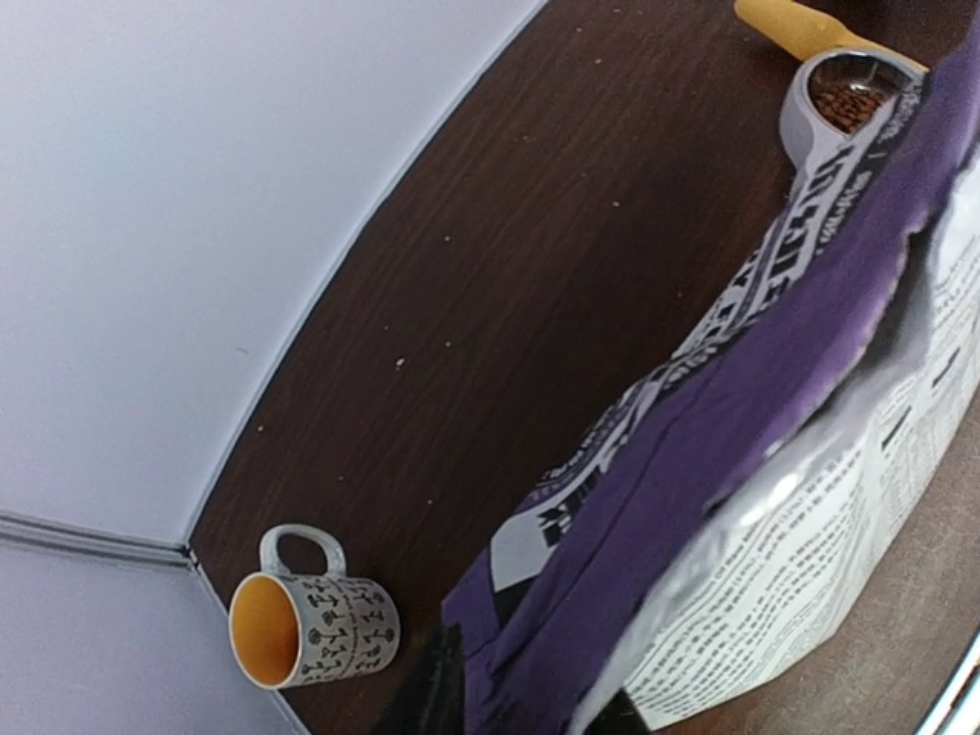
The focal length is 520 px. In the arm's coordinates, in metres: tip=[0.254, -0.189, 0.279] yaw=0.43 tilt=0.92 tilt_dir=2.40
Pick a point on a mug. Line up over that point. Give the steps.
Mug: pixel (300, 628)
Going straight down, the gripper lands at: (687, 599)
Offset right in the picture ≈ -0.231 m
Offset up in the picture ≈ -0.024 m
Picture right, in the arm's axes = (cos(yaw), sin(yaw)) = (cos(0.43), sin(0.43)) = (0.909, 0.417)
Picture up, in the arm's axes = (-sin(yaw), cos(yaw)) = (-0.417, 0.909)
Move = offset right × picture right + offset up × picture up = -0.231 × (0.909, 0.417) + (-0.024) × (-0.417, 0.909) = (-0.200, -0.118) m
Goal = tip + move = (0.254, -0.189) + (-0.200, -0.118) = (0.054, -0.307) m
Length of the move = √((-0.200)² + (-0.118)²) = 0.232 m
Lined up already (within 0.02 m)? 0.232 ≥ 0.02, so no
